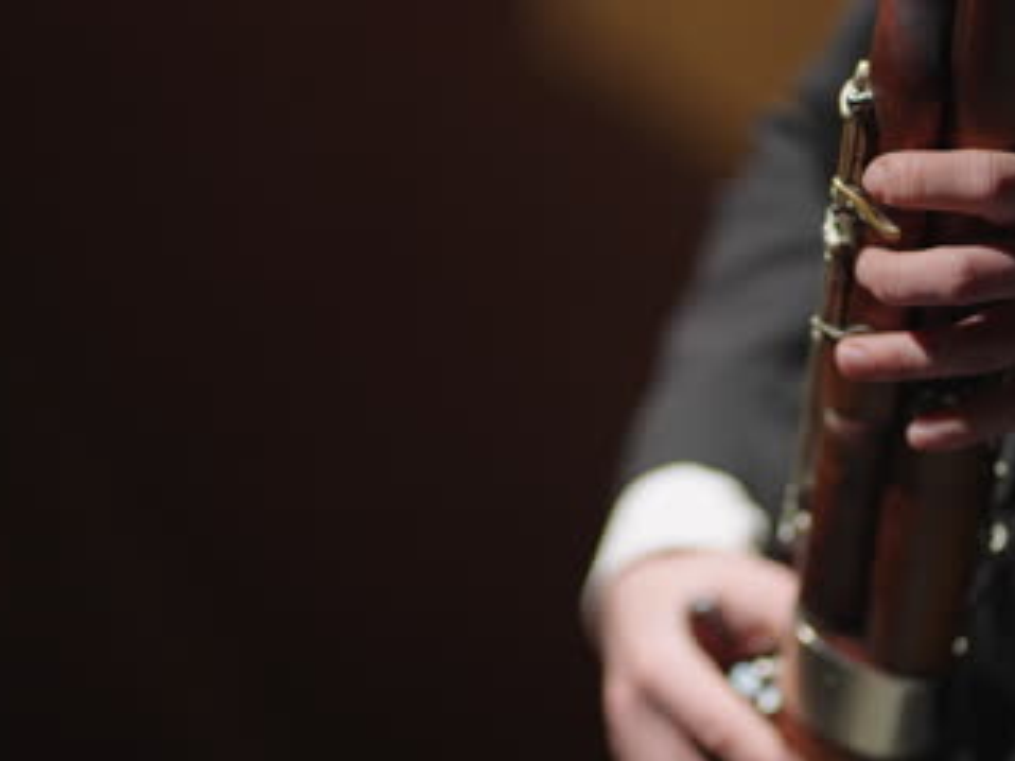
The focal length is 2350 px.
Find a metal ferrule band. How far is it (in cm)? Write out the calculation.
Pixel: (857, 702)
Endpoints: (787, 660), (933, 746)
Size in pixels = √((933 − 787)² + (746 − 660)²) = 169 px
Real size ≈ 7.0 cm
Depth = focal length × real size / size in pixels = 2350 × 7.0 / 169 = 97.3 cm
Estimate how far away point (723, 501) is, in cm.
114.0
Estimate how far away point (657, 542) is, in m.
1.12
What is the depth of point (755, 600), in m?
1.09
